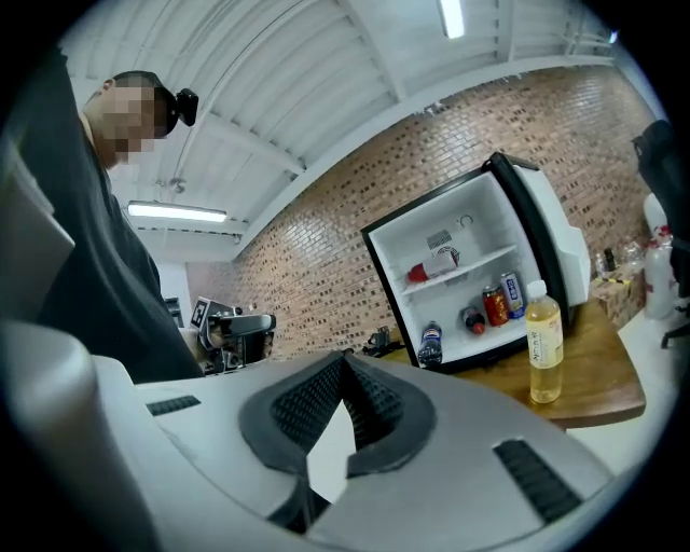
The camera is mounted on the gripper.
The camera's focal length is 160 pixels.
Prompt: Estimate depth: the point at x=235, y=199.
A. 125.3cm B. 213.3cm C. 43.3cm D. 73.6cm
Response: B

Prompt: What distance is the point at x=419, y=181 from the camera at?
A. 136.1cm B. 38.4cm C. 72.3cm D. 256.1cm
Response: A

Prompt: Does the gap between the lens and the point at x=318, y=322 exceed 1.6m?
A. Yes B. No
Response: A

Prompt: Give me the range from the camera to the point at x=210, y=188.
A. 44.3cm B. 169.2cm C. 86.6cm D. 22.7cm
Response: B

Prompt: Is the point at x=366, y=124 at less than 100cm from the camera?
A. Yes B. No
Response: B

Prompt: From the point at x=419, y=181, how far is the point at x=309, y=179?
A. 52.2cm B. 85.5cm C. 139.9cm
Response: C

